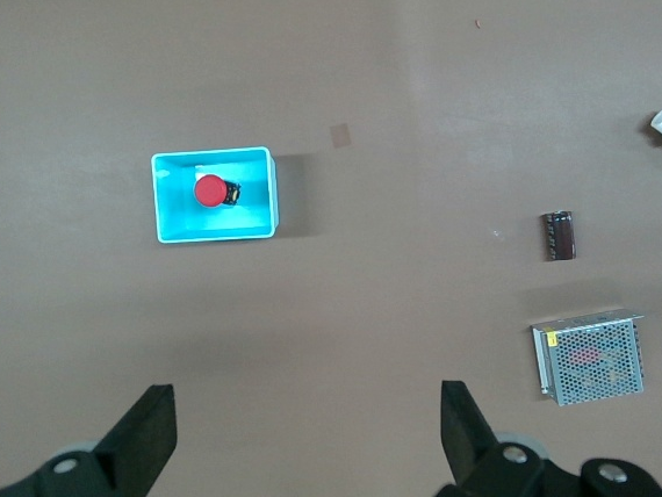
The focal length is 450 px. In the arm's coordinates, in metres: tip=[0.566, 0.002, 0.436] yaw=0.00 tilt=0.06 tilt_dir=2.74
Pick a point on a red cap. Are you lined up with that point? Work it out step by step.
Red cap: pixel (210, 189)
Going straight down, the gripper lands at: (349, 247)
Offset right in the picture ≈ -0.159 m
Offset up in the picture ≈ 0.079 m
Picture right, in the arm's axes = (cos(yaw), sin(yaw)) = (cos(0.00), sin(0.00)) = (1.000, 0.000)
Picture up, in the arm's axes = (-sin(yaw), cos(yaw)) = (0.000, 1.000)
Move = offset right × picture right + offset up × picture up = -0.159 × (1.000, 0.000) + 0.079 × (0.000, 1.000) = (-0.159, 0.079) m
Goal = tip + move = (0.566, 0.002) + (-0.159, 0.079) = (0.407, 0.081) m
Length of the move = √((-0.159)² + 0.079²) = 0.178 m
Lined up (within 0.02 m)? 0.178 ≥ 0.02, so no
